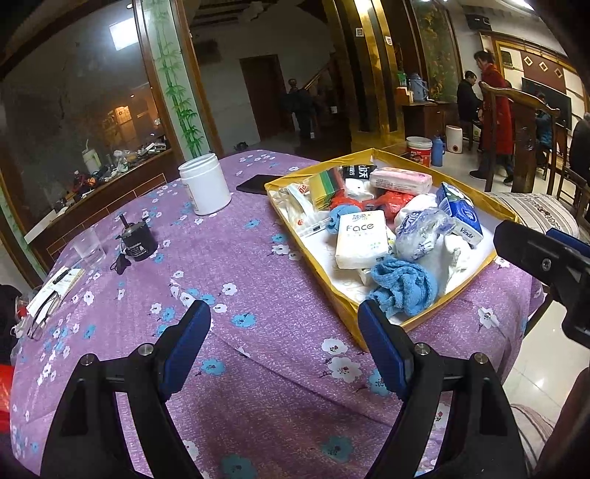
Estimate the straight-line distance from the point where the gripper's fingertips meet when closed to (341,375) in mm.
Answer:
77

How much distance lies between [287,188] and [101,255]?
0.45 metres

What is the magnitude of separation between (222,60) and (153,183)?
4.15 meters

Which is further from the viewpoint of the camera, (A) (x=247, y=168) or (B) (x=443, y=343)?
(A) (x=247, y=168)

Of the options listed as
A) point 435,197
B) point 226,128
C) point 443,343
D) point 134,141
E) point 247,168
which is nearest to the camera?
point 443,343

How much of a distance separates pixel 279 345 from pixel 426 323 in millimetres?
127

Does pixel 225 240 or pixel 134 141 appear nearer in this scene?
pixel 225 240

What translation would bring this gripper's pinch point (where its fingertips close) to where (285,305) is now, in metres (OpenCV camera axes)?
(0.003, 0.027, 0.086)

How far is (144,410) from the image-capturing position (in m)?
0.04

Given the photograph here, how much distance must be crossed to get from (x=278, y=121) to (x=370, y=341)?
5423mm

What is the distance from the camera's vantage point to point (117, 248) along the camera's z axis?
0.42 m

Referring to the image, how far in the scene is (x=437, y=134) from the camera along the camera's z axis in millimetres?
2275

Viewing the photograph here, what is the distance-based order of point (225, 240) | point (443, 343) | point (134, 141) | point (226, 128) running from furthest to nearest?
point (226, 128) → point (134, 141) → point (225, 240) → point (443, 343)

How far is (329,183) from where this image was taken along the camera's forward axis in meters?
0.30

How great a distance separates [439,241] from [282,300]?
15.8 centimetres

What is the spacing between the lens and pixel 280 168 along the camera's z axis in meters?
0.55

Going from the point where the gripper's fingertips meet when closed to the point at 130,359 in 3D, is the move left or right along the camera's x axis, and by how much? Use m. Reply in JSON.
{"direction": "left", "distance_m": 0.054}

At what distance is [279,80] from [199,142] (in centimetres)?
422.2

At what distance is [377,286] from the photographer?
182mm

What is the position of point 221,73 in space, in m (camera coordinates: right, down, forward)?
(-1.269, -3.470, 3.604)

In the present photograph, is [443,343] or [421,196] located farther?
[421,196]

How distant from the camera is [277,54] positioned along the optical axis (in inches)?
152.43

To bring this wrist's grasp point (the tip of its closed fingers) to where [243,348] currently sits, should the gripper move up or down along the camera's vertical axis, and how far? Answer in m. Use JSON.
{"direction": "down", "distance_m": 0.053}

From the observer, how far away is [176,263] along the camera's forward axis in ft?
1.07

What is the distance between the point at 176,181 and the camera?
737mm

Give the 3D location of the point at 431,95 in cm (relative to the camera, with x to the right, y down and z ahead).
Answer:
(207.7, -205.0, 216.7)

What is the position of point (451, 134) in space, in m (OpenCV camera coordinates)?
(2.403, -1.542, 2.322)
